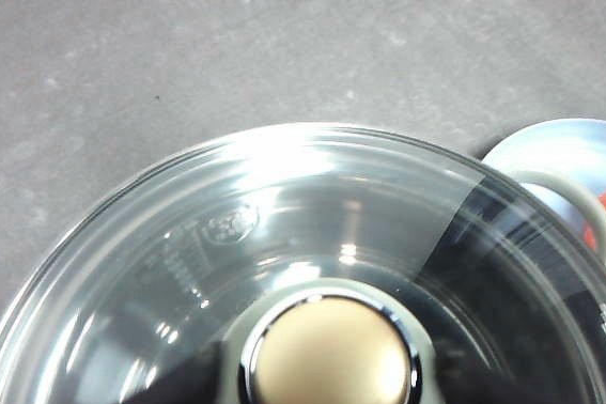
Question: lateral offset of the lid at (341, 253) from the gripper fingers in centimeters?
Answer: right by 0.6 cm

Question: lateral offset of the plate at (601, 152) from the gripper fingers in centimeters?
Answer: right by 20.5 cm

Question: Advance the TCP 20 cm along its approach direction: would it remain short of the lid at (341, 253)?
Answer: nope

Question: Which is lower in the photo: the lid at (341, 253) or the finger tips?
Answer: the finger tips

